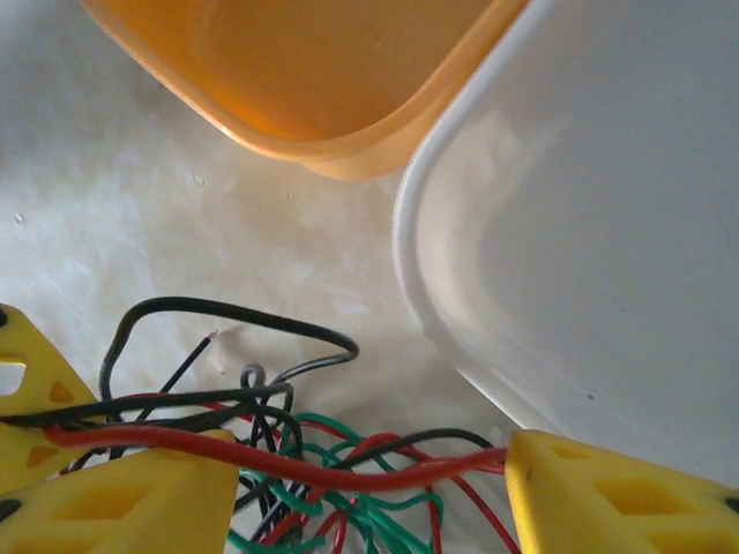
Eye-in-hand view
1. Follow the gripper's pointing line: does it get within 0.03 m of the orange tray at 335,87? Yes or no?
No
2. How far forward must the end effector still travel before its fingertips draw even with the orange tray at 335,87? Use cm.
~15.6 cm
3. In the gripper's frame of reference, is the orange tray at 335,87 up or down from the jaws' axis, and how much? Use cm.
Up 6.3 cm
